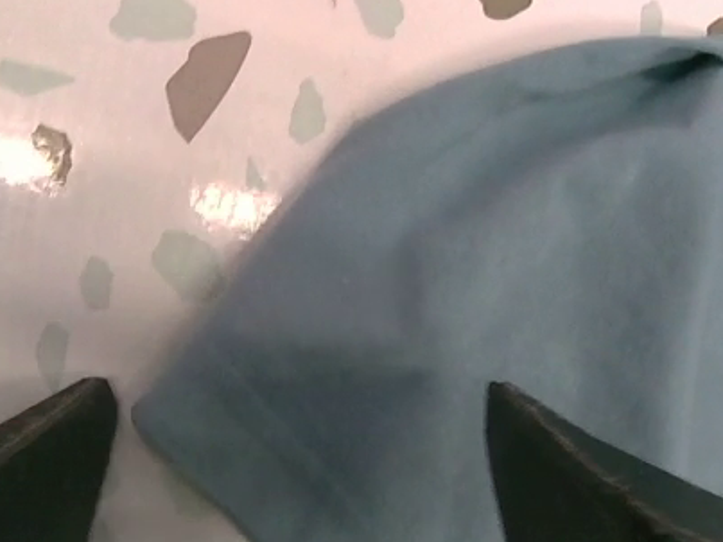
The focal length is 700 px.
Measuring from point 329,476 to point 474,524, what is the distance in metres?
0.04

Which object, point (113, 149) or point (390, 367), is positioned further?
point (390, 367)

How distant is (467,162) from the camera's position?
173 millimetres

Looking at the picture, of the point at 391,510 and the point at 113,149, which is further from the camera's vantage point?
the point at 391,510

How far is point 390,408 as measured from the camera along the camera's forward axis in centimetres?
17.0

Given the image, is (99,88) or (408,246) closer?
(99,88)

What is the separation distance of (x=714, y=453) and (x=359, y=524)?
108 millimetres

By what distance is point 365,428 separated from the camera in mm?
168

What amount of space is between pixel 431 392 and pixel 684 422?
0.217ft

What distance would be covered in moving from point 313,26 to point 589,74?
68 mm

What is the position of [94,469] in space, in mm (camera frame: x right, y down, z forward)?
(-52, 39, 133)

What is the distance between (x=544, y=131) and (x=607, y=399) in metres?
0.07

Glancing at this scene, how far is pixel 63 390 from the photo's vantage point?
13.2 centimetres

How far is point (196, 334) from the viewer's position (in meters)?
0.15

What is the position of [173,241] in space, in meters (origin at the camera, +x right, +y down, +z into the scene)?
(-0.042, -0.006, 0.153)

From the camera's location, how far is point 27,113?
14.2 cm

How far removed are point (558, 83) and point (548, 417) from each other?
0.09 m

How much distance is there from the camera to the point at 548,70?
169 mm

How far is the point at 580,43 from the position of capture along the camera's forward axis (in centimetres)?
17.5

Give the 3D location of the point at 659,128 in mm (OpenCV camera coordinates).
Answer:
(73, -35, 175)

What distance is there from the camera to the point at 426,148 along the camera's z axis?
170 millimetres
